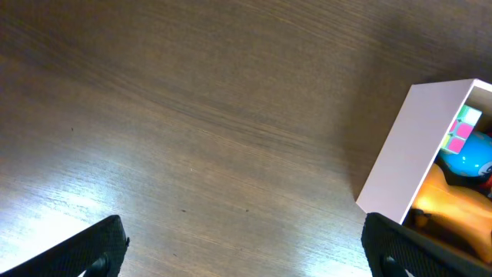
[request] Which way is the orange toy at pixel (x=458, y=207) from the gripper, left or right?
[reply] right
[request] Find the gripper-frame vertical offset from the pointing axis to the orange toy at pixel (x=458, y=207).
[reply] 13.6 centimetres down
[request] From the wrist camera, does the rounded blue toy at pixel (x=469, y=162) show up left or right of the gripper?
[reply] right
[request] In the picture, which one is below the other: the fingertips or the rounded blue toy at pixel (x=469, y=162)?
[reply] the fingertips
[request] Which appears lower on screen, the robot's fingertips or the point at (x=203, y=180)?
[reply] the robot's fingertips
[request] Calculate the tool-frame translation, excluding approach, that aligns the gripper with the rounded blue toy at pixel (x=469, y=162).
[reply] 27.6 centimetres to the right; 8.9 centimetres down
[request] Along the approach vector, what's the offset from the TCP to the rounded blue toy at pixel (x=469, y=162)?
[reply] 19.3 centimetres
